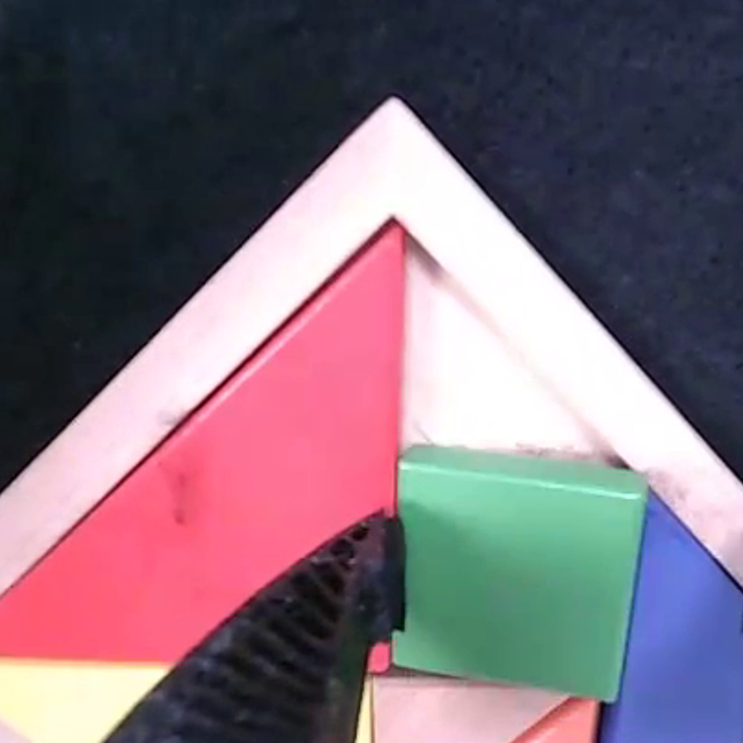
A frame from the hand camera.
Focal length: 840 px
Q: Scanning the picture left to right like English text, which would you reach first, the green square block located at 520,570 or the red triangle located at 283,459?
[A] the green square block [B] the red triangle
A: [B]
Q: Which has fewer pixel columns between it and the image's right edge: the green square block located at 520,570 or the red triangle located at 283,459?
[A] the red triangle [B] the green square block
A: [B]
